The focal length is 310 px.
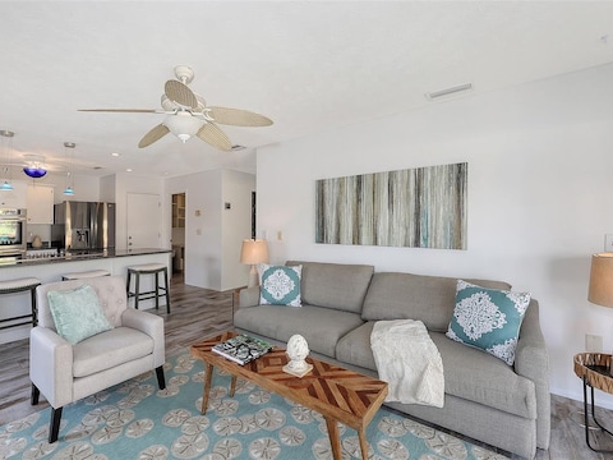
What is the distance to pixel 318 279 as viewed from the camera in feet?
10.8

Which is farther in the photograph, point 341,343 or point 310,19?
point 341,343

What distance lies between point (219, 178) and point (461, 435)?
506 cm

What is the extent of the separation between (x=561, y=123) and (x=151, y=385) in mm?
3829

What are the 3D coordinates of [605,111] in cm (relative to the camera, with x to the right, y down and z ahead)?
(214, -85, 244)

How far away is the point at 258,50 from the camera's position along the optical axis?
1.95 m

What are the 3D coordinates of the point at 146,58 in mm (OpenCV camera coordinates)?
(-1077, -1142, 1963)

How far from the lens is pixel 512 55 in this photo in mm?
2221

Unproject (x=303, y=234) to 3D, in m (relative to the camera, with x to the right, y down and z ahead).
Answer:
(-0.07, 0.06, 3.93)

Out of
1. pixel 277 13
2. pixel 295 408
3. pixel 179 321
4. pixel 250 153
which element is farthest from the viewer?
pixel 250 153

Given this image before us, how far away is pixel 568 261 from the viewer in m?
2.55

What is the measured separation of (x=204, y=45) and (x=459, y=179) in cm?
235

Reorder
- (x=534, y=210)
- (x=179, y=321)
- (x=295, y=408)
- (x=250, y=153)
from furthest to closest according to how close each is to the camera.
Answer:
(x=250, y=153) > (x=179, y=321) > (x=534, y=210) > (x=295, y=408)

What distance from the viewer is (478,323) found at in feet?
7.29

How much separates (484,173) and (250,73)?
7.00 feet

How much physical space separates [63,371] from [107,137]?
291cm

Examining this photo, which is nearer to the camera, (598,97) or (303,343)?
(303,343)

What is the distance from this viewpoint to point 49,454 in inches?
64.4

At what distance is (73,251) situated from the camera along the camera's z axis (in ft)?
18.1

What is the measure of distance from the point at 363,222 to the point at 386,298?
917 millimetres

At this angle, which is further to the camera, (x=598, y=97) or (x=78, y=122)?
(x=78, y=122)

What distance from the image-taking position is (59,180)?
600cm

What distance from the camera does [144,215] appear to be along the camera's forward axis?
258 inches
